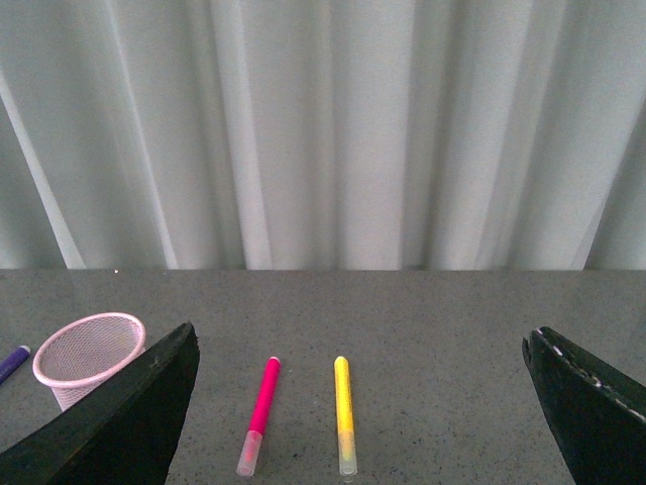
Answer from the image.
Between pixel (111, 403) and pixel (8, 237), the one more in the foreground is pixel (111, 403).
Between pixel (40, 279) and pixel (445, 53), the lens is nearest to pixel (445, 53).
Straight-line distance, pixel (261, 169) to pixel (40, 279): 40.8 centimeters.
